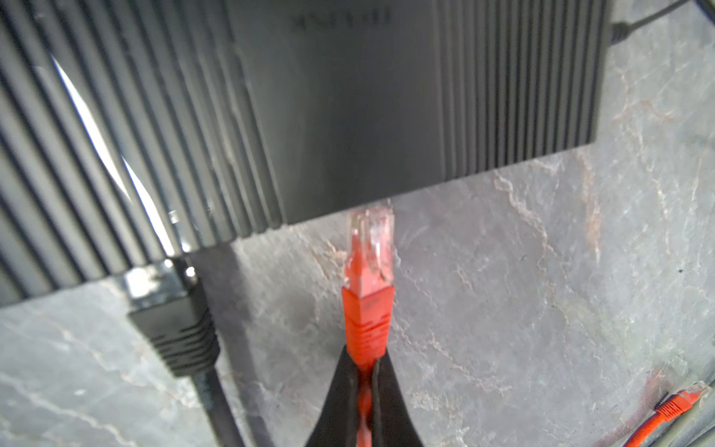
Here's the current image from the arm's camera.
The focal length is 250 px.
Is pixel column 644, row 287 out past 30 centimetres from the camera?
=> no
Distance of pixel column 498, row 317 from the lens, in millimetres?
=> The camera is 122 millimetres from pixel column 498, row 317.
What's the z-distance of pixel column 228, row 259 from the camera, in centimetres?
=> It's 8 centimetres away.
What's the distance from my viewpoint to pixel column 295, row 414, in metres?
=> Looks like 0.10 metres.
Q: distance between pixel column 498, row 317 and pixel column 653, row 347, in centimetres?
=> Roughly 17 centimetres in a straight line.
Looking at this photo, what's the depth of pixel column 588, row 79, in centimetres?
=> Its depth is about 7 centimetres.
